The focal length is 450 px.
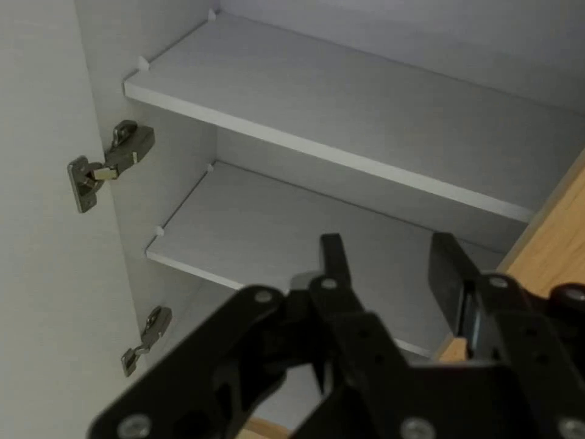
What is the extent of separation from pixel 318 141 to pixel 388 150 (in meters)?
0.070

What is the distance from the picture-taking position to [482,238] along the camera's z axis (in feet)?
2.331

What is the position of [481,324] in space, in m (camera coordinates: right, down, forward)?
(0.050, 0.028, 0.117)

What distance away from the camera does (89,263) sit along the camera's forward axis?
1.652 ft

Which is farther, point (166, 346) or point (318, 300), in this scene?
point (166, 346)

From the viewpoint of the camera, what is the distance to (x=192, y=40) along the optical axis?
0.537 metres

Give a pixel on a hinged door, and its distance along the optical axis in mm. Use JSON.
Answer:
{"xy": [8, 200], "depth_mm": 359}

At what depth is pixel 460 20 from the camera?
522 mm

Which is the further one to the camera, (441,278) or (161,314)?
(161,314)

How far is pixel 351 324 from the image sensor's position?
9.9 centimetres

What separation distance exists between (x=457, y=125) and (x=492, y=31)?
132 mm

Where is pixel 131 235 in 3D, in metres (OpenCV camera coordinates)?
(-0.203, 0.020, 0.571)

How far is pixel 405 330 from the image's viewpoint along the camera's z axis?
0.598 metres

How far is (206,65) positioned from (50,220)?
0.750 feet

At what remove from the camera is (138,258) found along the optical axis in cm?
61.2

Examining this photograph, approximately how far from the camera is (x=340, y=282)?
12.7cm

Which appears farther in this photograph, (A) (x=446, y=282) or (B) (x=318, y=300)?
(A) (x=446, y=282)

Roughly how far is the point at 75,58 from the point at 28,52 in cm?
4.9
